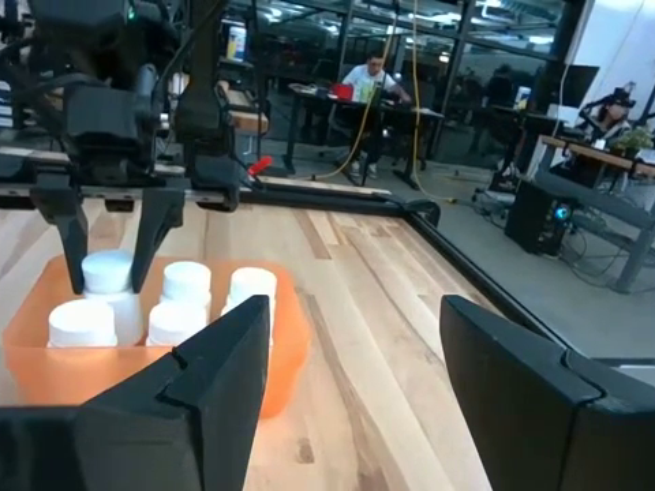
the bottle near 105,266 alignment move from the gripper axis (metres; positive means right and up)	(-0.166, -0.070)
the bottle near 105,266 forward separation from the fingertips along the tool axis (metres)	0.194
